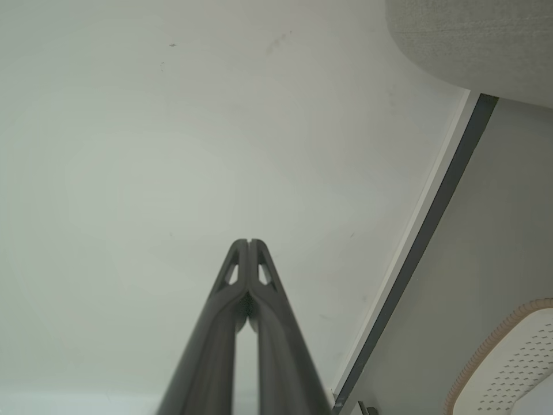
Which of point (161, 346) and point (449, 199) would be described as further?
point (161, 346)

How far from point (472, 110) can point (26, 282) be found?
1034 millimetres

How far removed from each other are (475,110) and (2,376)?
143.8 centimetres

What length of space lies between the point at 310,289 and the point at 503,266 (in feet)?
1.323

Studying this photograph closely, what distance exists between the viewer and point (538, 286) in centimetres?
46.0

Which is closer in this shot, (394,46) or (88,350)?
(394,46)

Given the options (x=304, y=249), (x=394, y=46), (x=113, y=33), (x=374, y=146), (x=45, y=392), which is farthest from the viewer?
(x=45, y=392)

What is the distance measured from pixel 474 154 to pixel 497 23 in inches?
18.65

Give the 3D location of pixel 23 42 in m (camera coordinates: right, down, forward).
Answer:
(-0.397, -0.261, 0.412)

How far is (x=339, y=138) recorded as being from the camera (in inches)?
22.21

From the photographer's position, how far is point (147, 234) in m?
0.595

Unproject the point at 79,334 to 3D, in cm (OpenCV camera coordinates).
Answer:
(-54.5, 35.1, 70.3)

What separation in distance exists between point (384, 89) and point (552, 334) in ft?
1.453

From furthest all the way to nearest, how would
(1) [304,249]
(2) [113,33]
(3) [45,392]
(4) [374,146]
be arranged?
(3) [45,392] > (1) [304,249] > (4) [374,146] > (2) [113,33]

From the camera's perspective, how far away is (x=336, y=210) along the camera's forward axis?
63.8 cm

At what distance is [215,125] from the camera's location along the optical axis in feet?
1.697

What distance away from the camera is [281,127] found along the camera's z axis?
537 millimetres

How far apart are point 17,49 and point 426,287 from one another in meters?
0.946

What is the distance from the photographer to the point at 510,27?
8.05 inches

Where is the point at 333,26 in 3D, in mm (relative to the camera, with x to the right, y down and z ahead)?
(89, -289, 477)

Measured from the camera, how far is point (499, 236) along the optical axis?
0.540 m

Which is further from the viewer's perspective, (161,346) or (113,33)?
(161,346)

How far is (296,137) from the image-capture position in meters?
0.550
